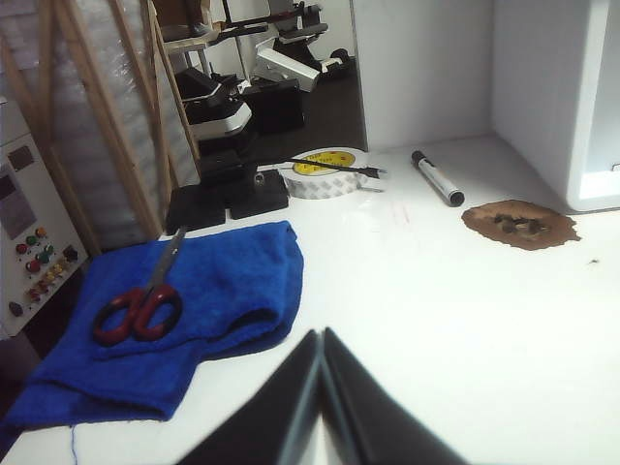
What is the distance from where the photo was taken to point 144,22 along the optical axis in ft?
6.51

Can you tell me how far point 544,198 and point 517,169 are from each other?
79 mm

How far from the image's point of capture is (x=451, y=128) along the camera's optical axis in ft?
2.15

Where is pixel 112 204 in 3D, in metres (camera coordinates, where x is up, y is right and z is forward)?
(0.128, -0.895, 1.919)

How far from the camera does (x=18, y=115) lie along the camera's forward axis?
1.52 m

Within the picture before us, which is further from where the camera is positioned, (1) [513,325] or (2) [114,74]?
(2) [114,74]

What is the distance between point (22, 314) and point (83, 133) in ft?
2.40

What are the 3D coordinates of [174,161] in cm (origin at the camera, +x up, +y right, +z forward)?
(37.1, -73.0, 223.5)

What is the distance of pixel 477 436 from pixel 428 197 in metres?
0.30

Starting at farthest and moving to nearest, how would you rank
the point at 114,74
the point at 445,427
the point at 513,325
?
1. the point at 114,74
2. the point at 513,325
3. the point at 445,427

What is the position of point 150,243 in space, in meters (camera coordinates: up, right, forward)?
(-0.010, -0.182, 0.477)

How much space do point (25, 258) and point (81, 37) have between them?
791 mm

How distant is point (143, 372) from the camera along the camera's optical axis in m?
0.33

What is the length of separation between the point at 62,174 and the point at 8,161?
0.30 meters

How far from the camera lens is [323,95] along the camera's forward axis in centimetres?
357.8

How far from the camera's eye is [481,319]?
13.22 inches

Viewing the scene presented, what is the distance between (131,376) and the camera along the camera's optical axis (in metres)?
0.33

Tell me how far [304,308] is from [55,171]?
1.72 meters

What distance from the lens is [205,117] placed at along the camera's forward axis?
2.71 m

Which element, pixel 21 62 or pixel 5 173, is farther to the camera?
pixel 21 62

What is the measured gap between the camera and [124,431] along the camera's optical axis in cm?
31.1

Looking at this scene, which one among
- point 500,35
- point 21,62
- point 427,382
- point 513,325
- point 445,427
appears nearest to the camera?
point 445,427
